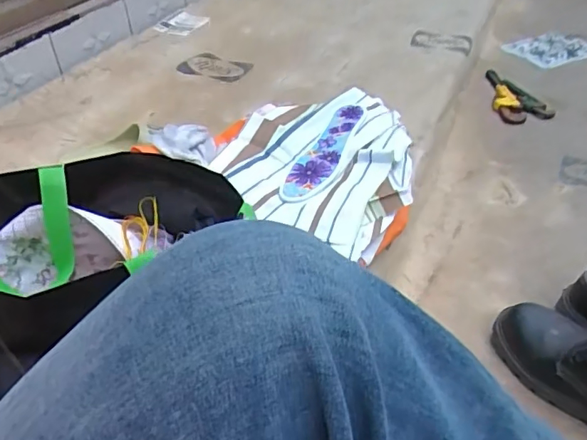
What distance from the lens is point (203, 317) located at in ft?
0.695

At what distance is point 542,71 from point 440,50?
0.332 meters

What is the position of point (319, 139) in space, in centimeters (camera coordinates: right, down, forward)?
(4.0, -12.5, 81.6)

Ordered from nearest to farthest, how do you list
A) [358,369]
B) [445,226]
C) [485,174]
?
[358,369]
[445,226]
[485,174]

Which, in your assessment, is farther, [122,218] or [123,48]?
[123,48]

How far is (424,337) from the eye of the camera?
28.7cm

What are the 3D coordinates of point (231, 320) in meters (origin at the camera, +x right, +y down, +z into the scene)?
(-0.025, 0.040, 0.212)

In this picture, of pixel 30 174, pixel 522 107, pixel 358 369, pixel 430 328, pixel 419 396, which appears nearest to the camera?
pixel 358 369

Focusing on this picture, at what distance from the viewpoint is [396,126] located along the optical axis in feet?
2.776

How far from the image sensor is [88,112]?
101.1cm

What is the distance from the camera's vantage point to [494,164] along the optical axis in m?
1.070

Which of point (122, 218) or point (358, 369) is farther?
point (122, 218)

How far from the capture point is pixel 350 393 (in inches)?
9.22

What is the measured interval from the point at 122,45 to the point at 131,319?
4.284ft

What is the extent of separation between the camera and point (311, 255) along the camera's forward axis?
24.3cm

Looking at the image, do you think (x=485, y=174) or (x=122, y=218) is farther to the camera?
(x=485, y=174)

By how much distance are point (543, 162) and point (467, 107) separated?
312mm

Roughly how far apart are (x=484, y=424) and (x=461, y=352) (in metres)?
0.049

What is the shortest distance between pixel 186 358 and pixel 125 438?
0.127 ft

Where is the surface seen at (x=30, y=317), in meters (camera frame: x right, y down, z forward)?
(-0.202, 0.075, 0.404)

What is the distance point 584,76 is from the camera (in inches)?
58.83

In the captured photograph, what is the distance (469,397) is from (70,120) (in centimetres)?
90.5

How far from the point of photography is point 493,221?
94.2 centimetres
